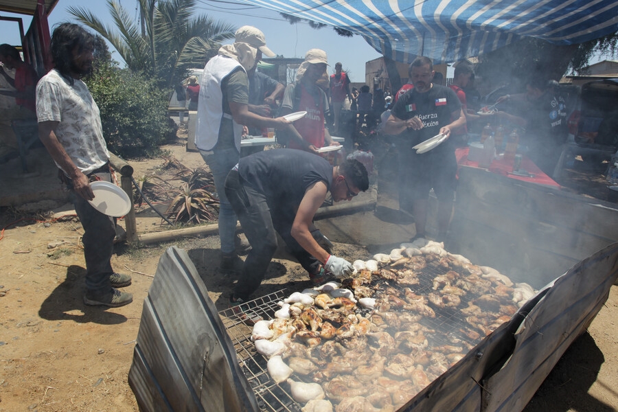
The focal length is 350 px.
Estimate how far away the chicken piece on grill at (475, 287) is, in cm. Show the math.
Edge pixels: (456, 280), (489, 290)
True span: about 31.9 cm
Span in pixels = sqrt((489 - 456)^2 + (290 - 280)^2) = 34 px
Distance from the camera = focal length * true span / span in pixels = 350 * 31.9 / 34 = 328.4 cm
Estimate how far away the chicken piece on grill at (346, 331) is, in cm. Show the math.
Edge pixels: (336, 330), (355, 330)
True span: about 13.7 cm
Span in pixels = 355 - 336 = 19 px
Distance from the camera = focal length * true span / span in pixels = 350 * 13.7 / 19 = 252.4 cm
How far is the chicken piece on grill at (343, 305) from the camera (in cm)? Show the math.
Edge pixels: (329, 302), (354, 310)
True span: about 21.5 cm
Span in pixels = sqrt((354 - 329)^2 + (310 - 302)^2) = 26 px
Distance from the camera = focal length * true span / span in pixels = 350 * 21.5 / 26 = 289.4 cm
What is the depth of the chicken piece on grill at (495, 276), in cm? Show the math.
Edge pixels: (481, 271), (513, 283)
True span: about 34.0 cm
Span in pixels = sqrt((513 - 481)^2 + (283 - 271)^2) = 34 px
Distance from the camera = focal length * true span / span in pixels = 350 * 34.0 / 34 = 350.0 cm
